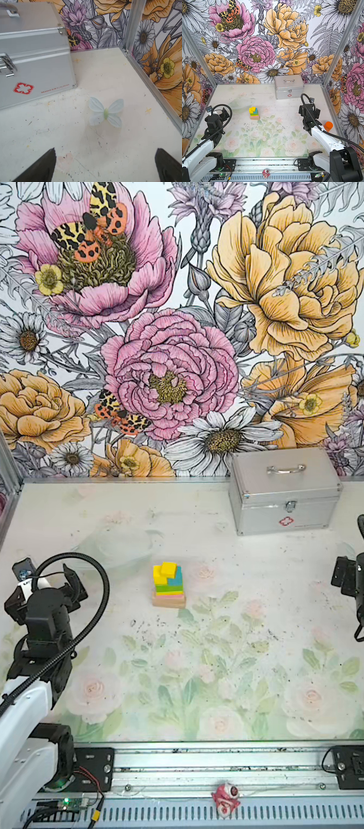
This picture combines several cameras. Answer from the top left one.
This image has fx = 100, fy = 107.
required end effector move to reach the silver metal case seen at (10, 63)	Left by 17.7 cm; up by 5.4 cm; forward by 13.8 cm.
